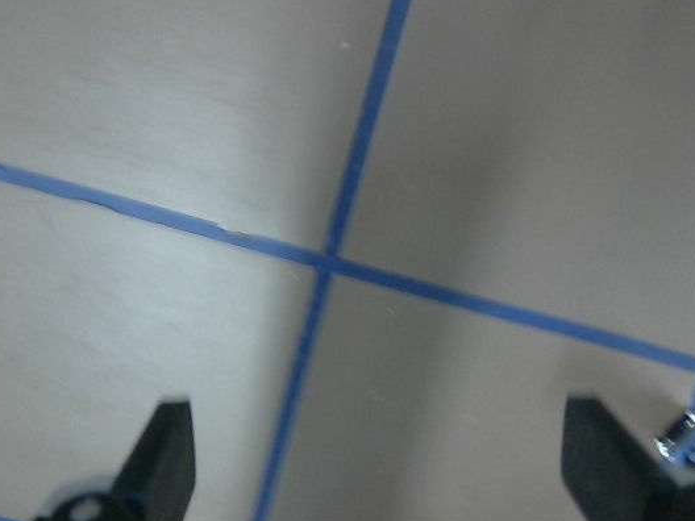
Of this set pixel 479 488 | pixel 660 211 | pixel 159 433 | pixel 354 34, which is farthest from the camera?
pixel 479 488

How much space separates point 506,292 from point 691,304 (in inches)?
4.19

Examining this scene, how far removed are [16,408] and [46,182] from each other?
151mm

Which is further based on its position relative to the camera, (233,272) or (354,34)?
(233,272)

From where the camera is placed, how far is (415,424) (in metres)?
0.384

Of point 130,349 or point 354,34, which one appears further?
point 130,349

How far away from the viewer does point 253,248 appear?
1.144 ft

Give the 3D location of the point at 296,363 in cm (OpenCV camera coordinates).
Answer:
(-3.1, 6.2, 37.2)

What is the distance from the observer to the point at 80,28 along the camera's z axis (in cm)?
31.1

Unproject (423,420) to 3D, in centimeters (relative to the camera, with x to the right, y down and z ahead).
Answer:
(4.7, 9.9, 38.3)

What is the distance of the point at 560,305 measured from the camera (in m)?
0.358

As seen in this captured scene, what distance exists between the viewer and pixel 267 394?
379mm

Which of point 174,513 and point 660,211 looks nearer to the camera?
point 174,513

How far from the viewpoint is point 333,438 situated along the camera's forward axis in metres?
0.388

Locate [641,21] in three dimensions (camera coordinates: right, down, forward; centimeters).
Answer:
(14.6, -11.9, 30.8)

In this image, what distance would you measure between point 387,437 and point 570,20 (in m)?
0.259

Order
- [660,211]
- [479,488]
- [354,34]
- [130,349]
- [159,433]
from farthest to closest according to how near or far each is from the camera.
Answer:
[479,488]
[130,349]
[660,211]
[354,34]
[159,433]

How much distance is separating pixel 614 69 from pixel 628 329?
14.8cm

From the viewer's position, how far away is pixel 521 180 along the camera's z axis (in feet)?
1.099

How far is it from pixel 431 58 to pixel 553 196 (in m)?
0.100

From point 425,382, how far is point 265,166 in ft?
0.527

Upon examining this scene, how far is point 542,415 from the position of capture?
0.381 meters

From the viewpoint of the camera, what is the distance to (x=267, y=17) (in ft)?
1.014
